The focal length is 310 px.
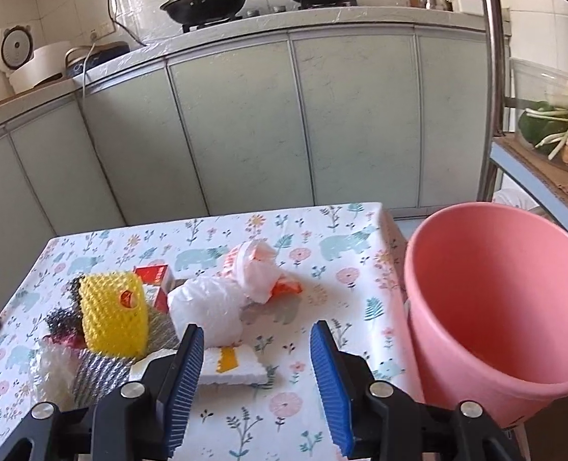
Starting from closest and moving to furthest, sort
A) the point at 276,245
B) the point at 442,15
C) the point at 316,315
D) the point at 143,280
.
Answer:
the point at 316,315, the point at 143,280, the point at 276,245, the point at 442,15

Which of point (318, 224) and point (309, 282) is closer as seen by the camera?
point (309, 282)

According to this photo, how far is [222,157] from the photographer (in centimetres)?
104.9

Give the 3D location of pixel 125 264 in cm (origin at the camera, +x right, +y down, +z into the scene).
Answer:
(-20.2, 4.2, 36.4)

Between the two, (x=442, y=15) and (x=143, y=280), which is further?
(x=442, y=15)

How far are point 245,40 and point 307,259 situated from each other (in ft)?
2.615

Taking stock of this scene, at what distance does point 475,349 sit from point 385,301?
22.6 cm

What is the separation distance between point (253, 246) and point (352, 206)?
171 millimetres

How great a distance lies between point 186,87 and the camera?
0.907m

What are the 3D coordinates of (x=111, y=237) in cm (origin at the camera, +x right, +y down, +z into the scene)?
(-25.3, 0.7, 41.4)

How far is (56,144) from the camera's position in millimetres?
803

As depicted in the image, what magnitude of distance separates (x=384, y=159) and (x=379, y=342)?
0.914m

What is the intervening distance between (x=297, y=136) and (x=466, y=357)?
925 mm

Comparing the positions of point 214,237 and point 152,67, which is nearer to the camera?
point 214,237

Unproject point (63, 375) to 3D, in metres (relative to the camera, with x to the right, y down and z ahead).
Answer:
(-0.176, 0.116, 0.187)

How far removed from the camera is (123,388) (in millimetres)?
68

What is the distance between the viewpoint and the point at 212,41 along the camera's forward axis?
0.822 meters

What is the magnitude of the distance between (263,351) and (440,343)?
0.454ft

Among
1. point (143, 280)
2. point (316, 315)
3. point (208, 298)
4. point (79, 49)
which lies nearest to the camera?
point (208, 298)

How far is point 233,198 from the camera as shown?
3.737 ft

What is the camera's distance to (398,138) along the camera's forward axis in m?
0.984

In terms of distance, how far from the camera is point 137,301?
23.1 cm

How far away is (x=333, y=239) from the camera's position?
345mm
